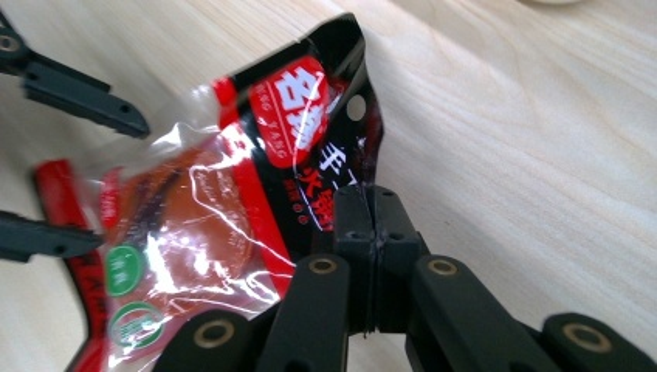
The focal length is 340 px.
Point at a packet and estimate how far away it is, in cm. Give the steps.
Position in the image: (206, 197)
Endpoints: (73, 277), (381, 124)
Size in pixels = √((381 - 73)² + (277 - 124)²) = 344 px
True size ≈ 12.8 cm
Depth = focal length × true size / size in pixels = 340 × 12.8 / 344 = 12.7 cm
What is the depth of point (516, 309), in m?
0.113
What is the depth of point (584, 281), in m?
0.111
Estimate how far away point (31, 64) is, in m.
0.112
